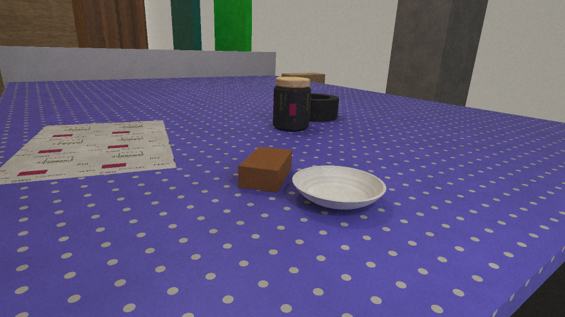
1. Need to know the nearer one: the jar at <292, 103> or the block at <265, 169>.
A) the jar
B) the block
B)
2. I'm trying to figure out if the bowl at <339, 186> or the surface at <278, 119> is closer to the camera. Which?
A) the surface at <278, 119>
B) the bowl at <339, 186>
B)
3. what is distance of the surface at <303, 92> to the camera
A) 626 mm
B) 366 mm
A)
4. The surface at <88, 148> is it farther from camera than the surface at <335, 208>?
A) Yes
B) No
A)
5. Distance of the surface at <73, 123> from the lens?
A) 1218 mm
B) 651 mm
B)
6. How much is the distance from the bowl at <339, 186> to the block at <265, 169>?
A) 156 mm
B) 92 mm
B)
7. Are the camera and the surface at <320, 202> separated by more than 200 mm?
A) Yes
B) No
A)
